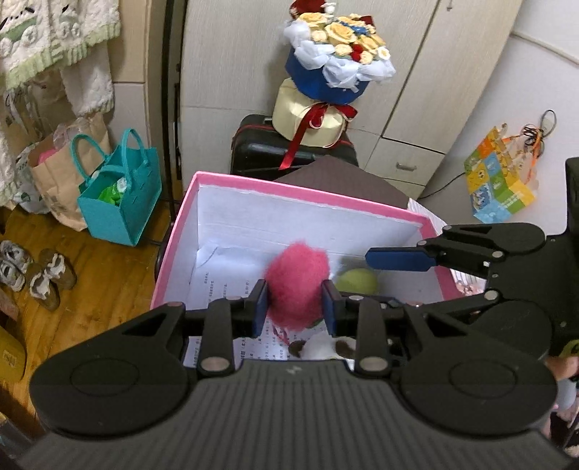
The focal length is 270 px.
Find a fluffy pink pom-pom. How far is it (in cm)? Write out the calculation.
Pixel: (297, 282)
Edges: (286, 329), (303, 242)
Size in pixels = sqrt((303 - 286)**2 + (329 - 242)**2) = 89 px
Real size ~ 5.0 cm
Distance = focal length * real size / size in pixels = 270 * 5.0 / 89 = 15.2 cm
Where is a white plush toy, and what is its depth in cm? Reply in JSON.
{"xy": [318, 349], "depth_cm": 17.0}
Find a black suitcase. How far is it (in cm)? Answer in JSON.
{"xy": [261, 152], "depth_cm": 67.0}
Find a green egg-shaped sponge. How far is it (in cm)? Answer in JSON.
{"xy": [358, 282], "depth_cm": 24.8}
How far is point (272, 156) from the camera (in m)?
0.68
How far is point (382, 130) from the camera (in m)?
0.88
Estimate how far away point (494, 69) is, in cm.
68.6
